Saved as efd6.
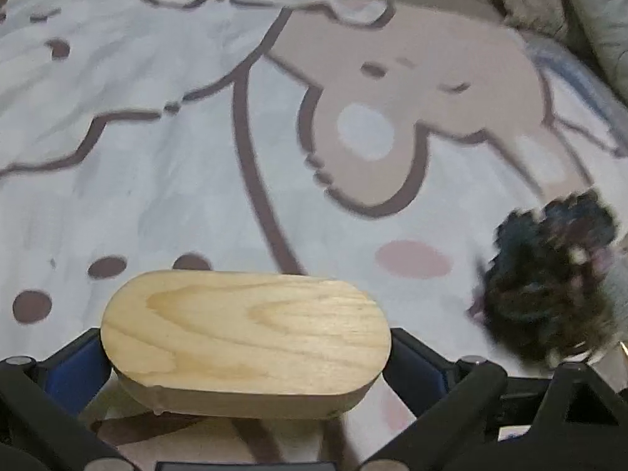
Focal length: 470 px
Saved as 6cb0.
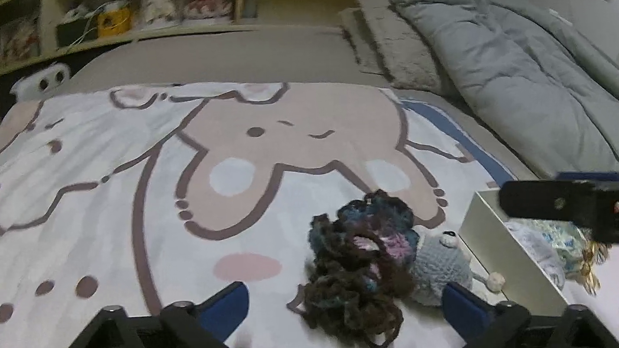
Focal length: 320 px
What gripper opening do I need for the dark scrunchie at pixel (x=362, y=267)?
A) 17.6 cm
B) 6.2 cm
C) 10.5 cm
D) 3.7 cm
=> B) 6.2 cm
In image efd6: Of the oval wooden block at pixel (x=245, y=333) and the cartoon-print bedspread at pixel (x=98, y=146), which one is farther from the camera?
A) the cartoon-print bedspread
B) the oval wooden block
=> A) the cartoon-print bedspread
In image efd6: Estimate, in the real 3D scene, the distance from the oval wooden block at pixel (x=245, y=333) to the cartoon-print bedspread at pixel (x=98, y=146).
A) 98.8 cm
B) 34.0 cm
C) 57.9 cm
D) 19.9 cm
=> D) 19.9 cm
